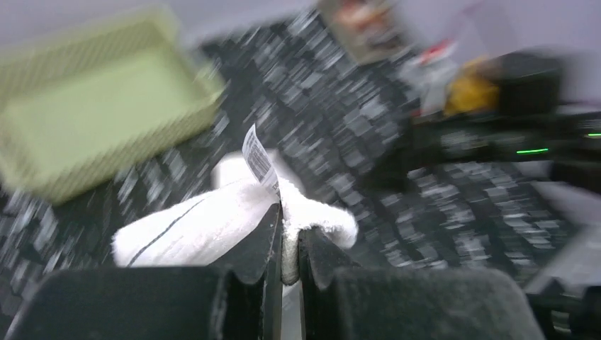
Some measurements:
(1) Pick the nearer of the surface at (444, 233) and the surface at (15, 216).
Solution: the surface at (15, 216)
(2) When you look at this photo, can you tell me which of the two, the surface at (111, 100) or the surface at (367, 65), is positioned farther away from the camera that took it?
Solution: the surface at (367, 65)
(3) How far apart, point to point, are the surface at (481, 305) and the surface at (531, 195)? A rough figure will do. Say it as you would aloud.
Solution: seven hundred fifty-seven millimetres
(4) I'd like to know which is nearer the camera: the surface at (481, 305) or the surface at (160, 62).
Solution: the surface at (481, 305)
